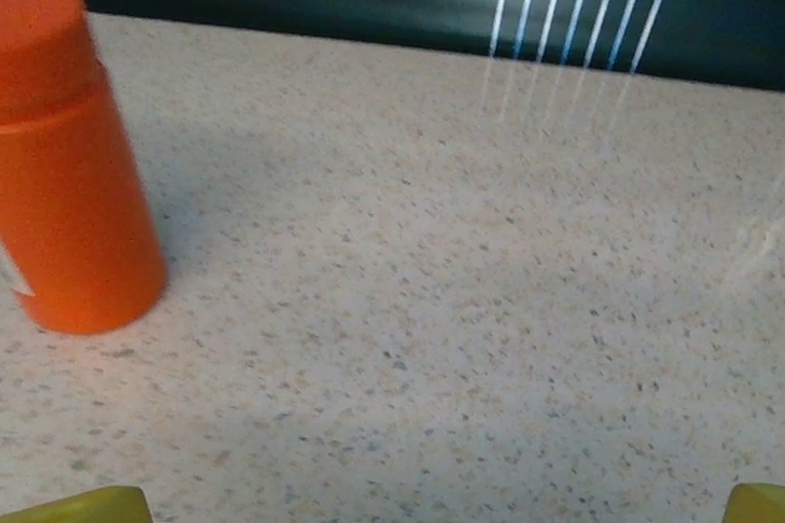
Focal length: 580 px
The orange bottle at pixel [46, 178] would end up on which side, left or right, if the picture were turned through 360°?
Answer:
left
Turn this photo upside down. Is the gripper then to the left or right of the orange bottle at pixel [46, 178]?
Answer:
left
Which way should the camera turn, left or right, for the cap at pixel [22, 44] to still be visible after whatever is at the centre of the current view has left the frame?
Answer:
left
Which way should the cap at pixel [22, 44] slide to get farther from the centre of the photo, right or left?
Answer:
left
